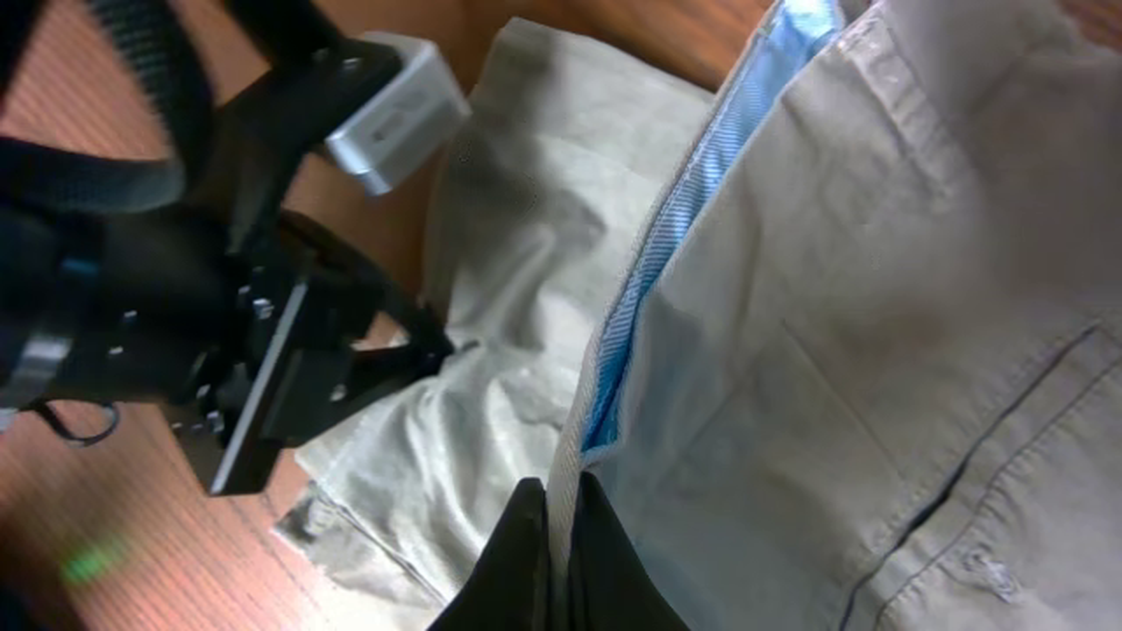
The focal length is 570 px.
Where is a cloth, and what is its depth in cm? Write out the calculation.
Location: (567, 149)
Endpoints: (362, 590), (618, 52)
Size in pixels = √((618 − 362)² + (590 − 52)²) = 596 px
Physical size ≈ 25.7 cm
Depth = focal length × physical size ÷ size in pixels = 570 × 25.7 ÷ 596 = 24.6 cm
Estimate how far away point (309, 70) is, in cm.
15.6
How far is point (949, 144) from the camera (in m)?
0.208
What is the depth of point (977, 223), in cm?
20.8
